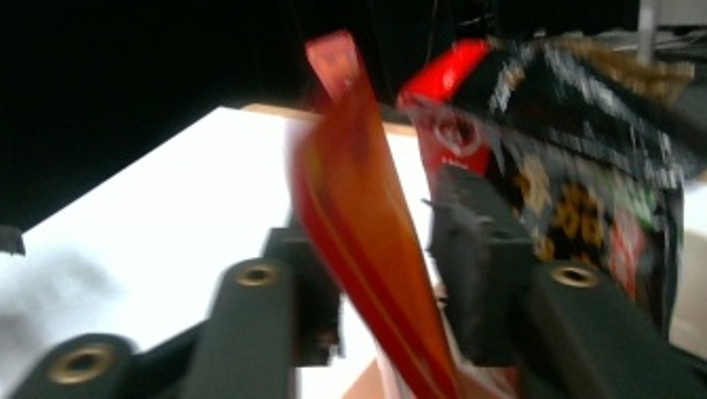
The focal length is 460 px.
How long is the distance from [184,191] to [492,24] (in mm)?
1418

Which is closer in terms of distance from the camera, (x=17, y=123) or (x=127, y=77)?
(x=17, y=123)

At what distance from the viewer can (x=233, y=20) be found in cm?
149.9

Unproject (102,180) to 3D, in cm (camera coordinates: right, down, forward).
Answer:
(-70.6, -5.4, 126.9)

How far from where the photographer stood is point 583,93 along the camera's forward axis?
0.145 m

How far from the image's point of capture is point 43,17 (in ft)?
3.511

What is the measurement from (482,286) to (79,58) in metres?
1.355

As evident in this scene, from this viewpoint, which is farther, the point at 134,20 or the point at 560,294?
the point at 134,20

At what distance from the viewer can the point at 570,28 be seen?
2024 millimetres

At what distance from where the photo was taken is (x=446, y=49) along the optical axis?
160.7cm

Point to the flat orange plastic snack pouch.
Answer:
(361,237)

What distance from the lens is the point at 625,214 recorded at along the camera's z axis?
143 millimetres

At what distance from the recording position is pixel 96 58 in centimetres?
118.5

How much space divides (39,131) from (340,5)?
1.000 m

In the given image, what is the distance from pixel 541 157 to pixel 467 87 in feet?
0.131

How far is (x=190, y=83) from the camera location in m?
1.426

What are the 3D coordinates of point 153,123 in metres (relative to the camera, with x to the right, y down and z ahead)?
(-0.600, -0.228, 1.350)

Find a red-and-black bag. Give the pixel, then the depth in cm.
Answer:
(572,142), 14.2 cm

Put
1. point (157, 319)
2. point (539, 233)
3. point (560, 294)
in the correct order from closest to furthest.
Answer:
1. point (560, 294)
2. point (539, 233)
3. point (157, 319)
